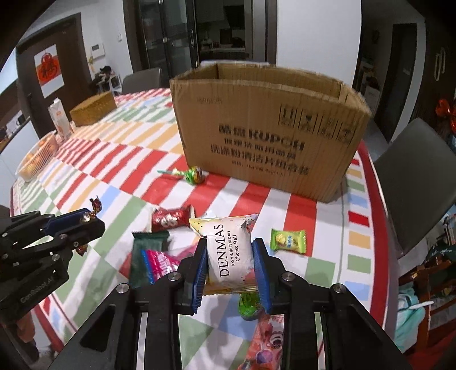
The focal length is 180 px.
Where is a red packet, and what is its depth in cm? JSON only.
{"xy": [170, 219], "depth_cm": 20.4}
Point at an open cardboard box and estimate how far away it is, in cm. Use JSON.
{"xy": [268, 131], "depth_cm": 17.8}
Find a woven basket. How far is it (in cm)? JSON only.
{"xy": [93, 110], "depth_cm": 48.4}
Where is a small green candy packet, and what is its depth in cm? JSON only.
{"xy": [288, 240], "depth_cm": 18.4}
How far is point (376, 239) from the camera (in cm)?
18.3
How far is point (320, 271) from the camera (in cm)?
17.0
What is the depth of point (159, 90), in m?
0.670
